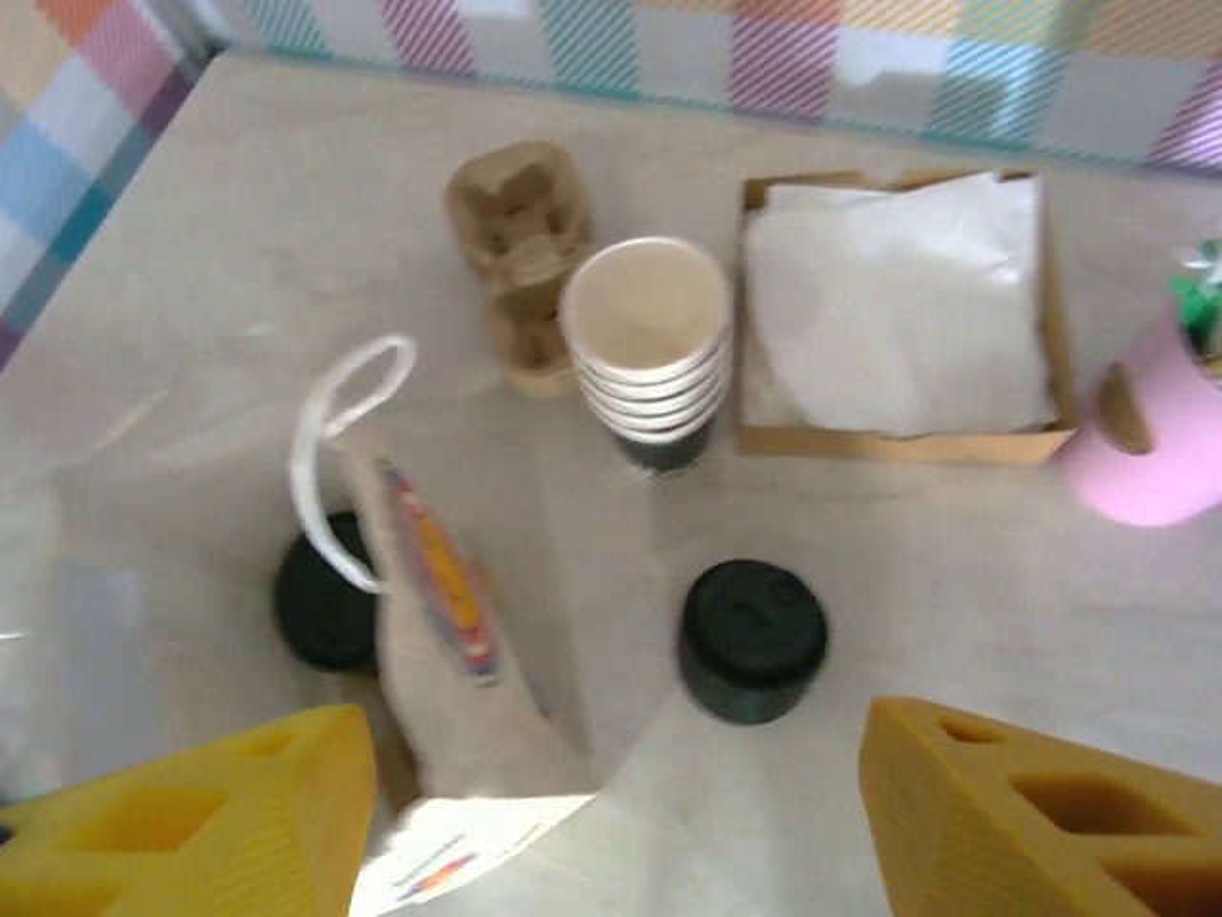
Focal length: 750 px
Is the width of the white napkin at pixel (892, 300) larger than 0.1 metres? Yep.
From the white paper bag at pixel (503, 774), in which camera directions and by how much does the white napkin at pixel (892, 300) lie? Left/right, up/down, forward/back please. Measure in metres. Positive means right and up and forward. (0.253, 0.241, 0.257)
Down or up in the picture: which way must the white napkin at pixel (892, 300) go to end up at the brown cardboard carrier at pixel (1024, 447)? down
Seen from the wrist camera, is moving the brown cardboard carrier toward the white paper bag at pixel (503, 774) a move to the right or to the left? left
